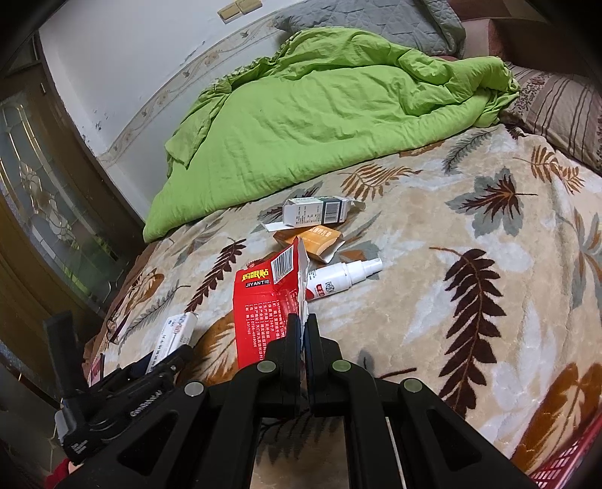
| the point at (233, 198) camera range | 57.8 centimeters. |
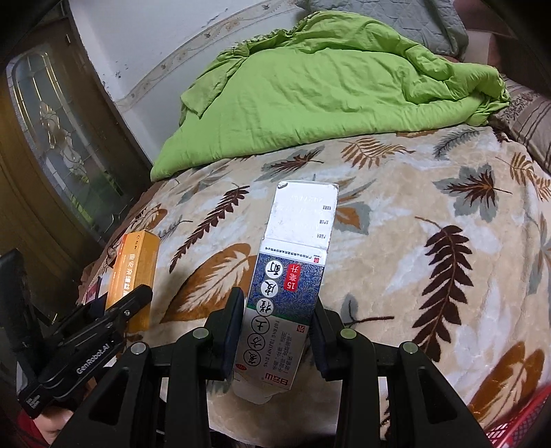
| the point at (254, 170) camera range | 48.8 centimeters. |
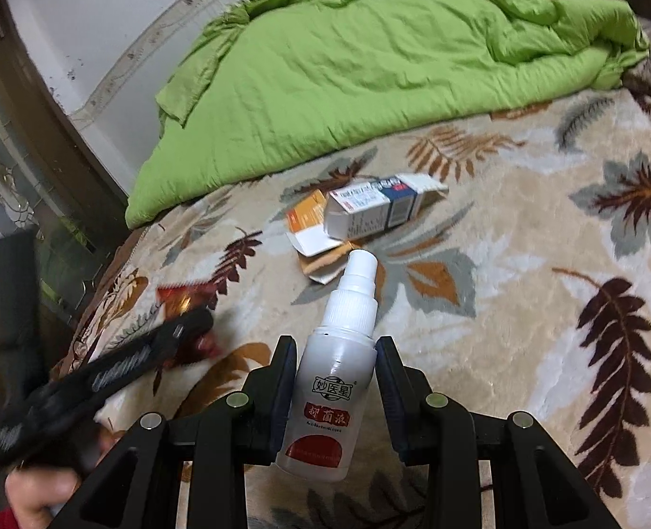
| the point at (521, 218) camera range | 19.6 centimeters. |
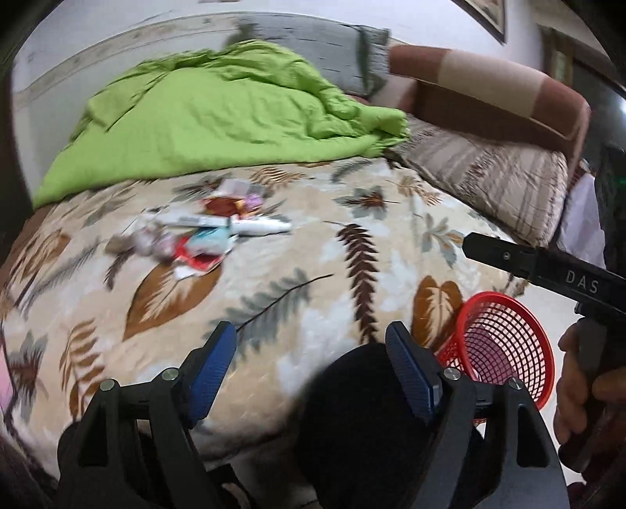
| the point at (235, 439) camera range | 18.7 centimeters. |
